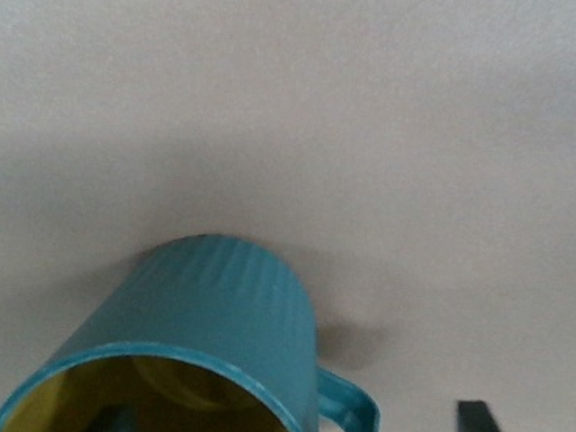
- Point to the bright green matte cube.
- Not found.
- From this vantage point, how far off is the point at (453, 252)? No need to be exact.
- 233 mm.
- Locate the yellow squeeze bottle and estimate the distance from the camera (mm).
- Not in this picture.
- How far from the point at (229, 176) is the point at (473, 263)? No need to be exact.
- 101 mm.
- Does the cup at (183, 423) lie beyond 340 mm of the camera?
- No.
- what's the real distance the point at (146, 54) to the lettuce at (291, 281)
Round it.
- No lettuce visible.
